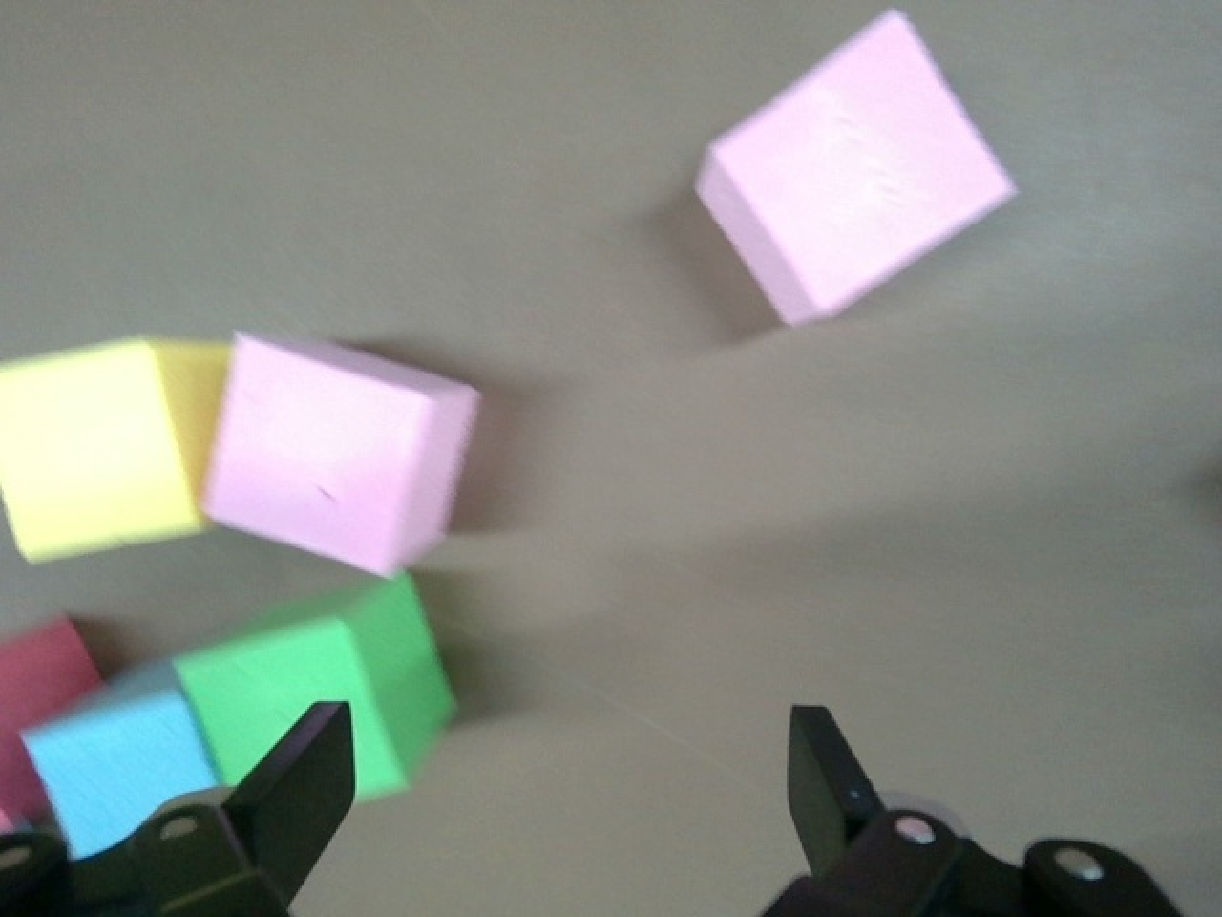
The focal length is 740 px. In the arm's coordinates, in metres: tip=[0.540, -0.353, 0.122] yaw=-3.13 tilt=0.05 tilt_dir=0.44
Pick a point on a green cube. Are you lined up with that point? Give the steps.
Green cube: at (358, 648)
Where the gripper would land: (607, 587)
Error right in the picture ≈ -0.079 m
Error up in the picture ≈ -0.005 m
Picture right, in the arm's axes = (cos(yaw), sin(yaw)) = (cos(-3.13), sin(-3.13)) = (-1.000, -0.012)
Picture up, in the arm's axes = (-sin(yaw), cos(yaw)) = (0.012, -1.000)
Move = error right × picture right + error up × picture up = -0.079 × (-1.000, -0.012) + (-0.005) × (0.012, -1.000) = (0.079, 0.006) m
New position = tip + move = (0.540, -0.353) + (0.079, 0.006) = (0.619, -0.347) m
Length of the move = √(0.079² + 0.006²) = 0.079 m
Lined up (within 0.02 m)? 0.079 ≥ 0.02, so no
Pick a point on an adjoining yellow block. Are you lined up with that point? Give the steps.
Adjoining yellow block: at (107, 425)
Where the gripper would land: (607, 587)
Error right in the picture ≈ -0.153 m
Error up in the picture ≈ 0.071 m
Picture right, in the arm's axes = (cos(yaw), sin(yaw)) = (cos(-3.13), sin(-3.13)) = (-1.000, -0.012)
Picture up, in the arm's axes = (-sin(yaw), cos(yaw)) = (0.012, -1.000)
Move = error right × picture right + error up × picture up = -0.153 × (-1.000, -0.012) + 0.071 × (0.012, -1.000) = (0.154, -0.069) m
New position = tip + move = (0.540, -0.353) + (0.154, -0.069) = (0.694, -0.422) m
Length of the move = √(0.154² + (-0.069)²) = 0.169 m
Lined up (within 0.02 m)? 0.169 ≥ 0.02, so no
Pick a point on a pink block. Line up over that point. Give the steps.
Pink block: at (863, 167)
Where the gripper would land: (607, 587)
Error right in the picture ≈ 0.081 m
Error up in the picture ≈ 0.140 m
Picture right, in the arm's axes = (cos(yaw), sin(yaw)) = (cos(-3.13), sin(-3.13)) = (-1.000, -0.012)
Picture up, in the arm's axes = (-sin(yaw), cos(yaw)) = (0.012, -1.000)
Move = error right × picture right + error up × picture up = 0.081 × (-1.000, -0.012) + 0.140 × (0.012, -1.000) = (-0.079, -0.141) m
New position = tip + move = (0.540, -0.353) + (-0.079, -0.141) = (0.461, -0.494) m
Length of the move = √((-0.079)² + (-0.141)²) = 0.162 m
Lined up to begin with (within 0.02 m)? 0.162 ≥ 0.02, so no
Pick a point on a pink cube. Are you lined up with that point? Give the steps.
Pink cube: at (48, 673)
Where the gripper would land: (607, 587)
Error right in the picture ≈ -0.221 m
Error up in the picture ≈ -0.028 m
Picture right, in the arm's axes = (cos(yaw), sin(yaw)) = (cos(-3.13), sin(-3.13)) = (-1.000, -0.012)
Picture up, in the arm's axes = (-sin(yaw), cos(yaw)) = (0.012, -1.000)
Move = error right × picture right + error up × picture up = -0.221 × (-1.000, -0.012) + (-0.028) × (0.012, -1.000) = (0.221, 0.031) m
New position = tip + move = (0.540, -0.353) + (0.221, 0.031) = (0.761, -0.322) m
Length of the move = √(0.221² + 0.031²) = 0.223 m
Lined up (within 0.02 m)? 0.223 ≥ 0.02, so no
